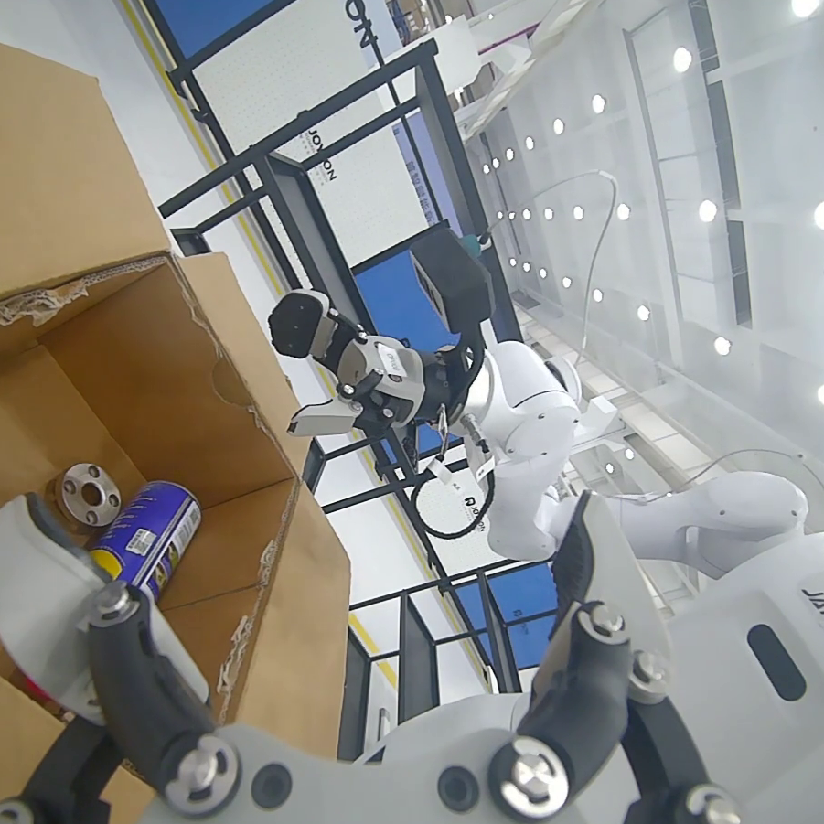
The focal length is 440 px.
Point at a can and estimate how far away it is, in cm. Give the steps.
Position in the image: (143, 545)
Edge pixels: (117, 516), (183, 551)
Size in pixels = √((183 - 117)² + (551 - 516)²) = 75 px
Real size ≈ 5.8 cm
Depth = focal length × real size / size in pixels = 440 × 5.8 / 75 = 34.0 cm
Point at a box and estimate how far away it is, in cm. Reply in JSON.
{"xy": [5, 324], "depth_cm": 19.4}
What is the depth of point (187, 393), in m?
0.380
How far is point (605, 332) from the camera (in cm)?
573.1
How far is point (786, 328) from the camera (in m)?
3.866
